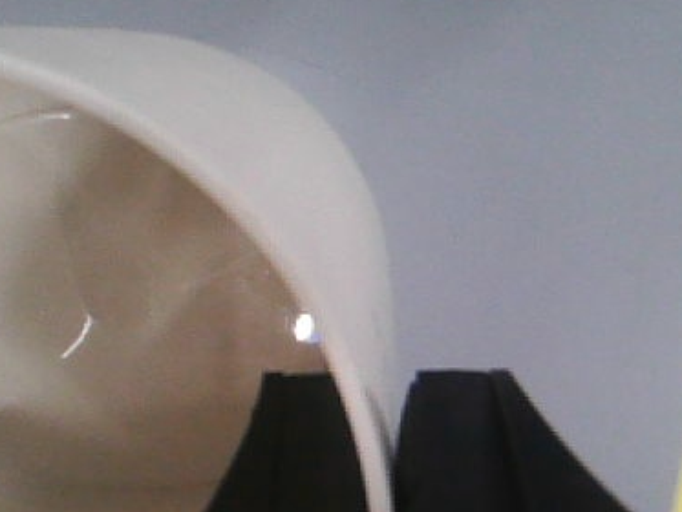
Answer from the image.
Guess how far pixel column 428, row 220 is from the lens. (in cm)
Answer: 118.4 centimetres
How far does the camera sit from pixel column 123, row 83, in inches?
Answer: 4.9 inches
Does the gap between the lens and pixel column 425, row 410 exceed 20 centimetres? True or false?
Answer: false
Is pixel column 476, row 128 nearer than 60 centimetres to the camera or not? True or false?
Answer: false
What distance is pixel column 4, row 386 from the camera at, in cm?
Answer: 20.0 centimetres
